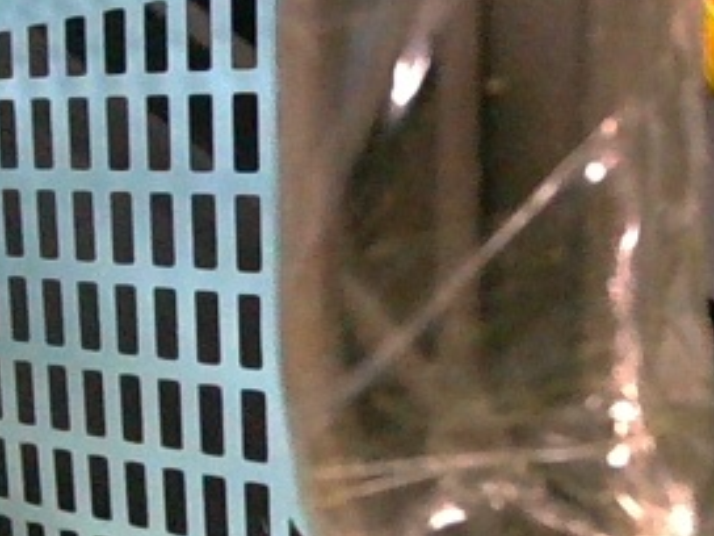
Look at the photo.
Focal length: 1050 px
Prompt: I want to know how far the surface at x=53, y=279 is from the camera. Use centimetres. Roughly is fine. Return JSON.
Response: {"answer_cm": 33}

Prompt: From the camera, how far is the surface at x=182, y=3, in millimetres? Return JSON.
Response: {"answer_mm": 285}

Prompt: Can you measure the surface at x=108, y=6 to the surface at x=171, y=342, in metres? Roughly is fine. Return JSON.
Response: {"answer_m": 0.10}

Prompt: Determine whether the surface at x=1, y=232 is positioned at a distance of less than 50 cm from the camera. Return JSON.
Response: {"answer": true}

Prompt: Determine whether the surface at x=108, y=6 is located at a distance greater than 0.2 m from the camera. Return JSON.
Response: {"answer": true}

